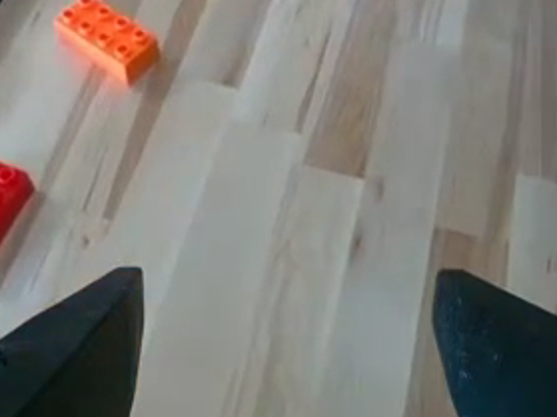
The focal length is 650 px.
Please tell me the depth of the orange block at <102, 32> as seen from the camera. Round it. 16in.
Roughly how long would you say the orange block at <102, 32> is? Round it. 3in.
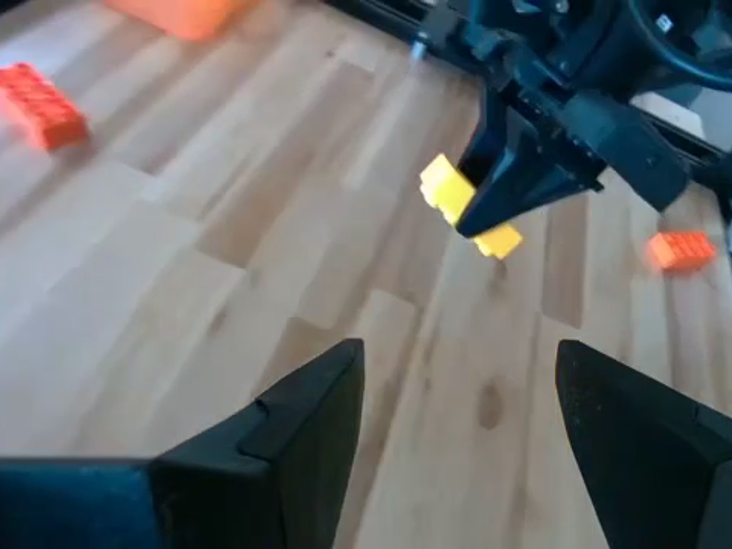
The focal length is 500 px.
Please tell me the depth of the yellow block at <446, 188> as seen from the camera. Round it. 10in.
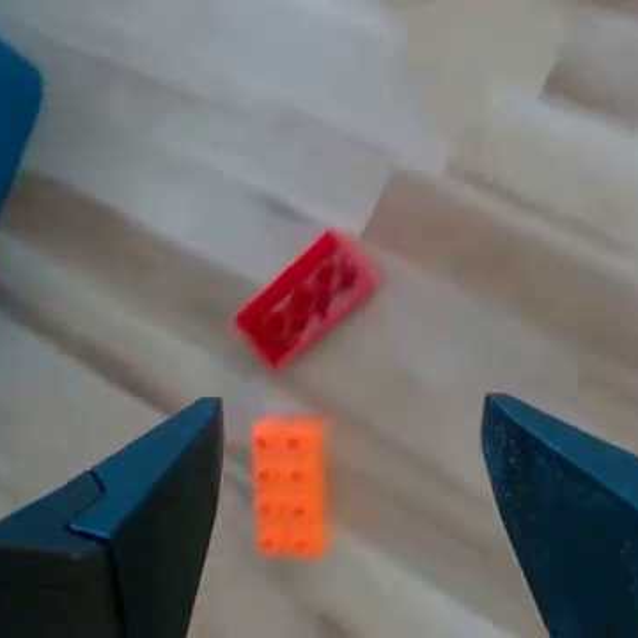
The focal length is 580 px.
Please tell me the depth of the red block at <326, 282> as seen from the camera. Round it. 11in.
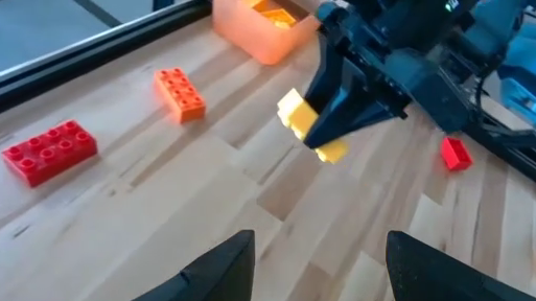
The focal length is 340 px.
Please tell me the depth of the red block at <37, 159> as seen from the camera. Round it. 11in.
